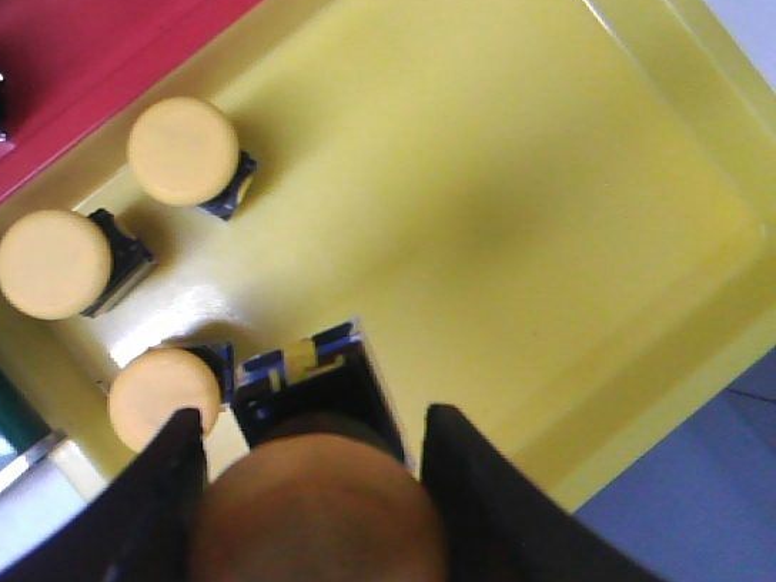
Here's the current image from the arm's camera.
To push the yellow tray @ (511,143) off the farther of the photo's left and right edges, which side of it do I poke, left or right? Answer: right
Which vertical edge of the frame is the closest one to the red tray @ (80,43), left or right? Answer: left
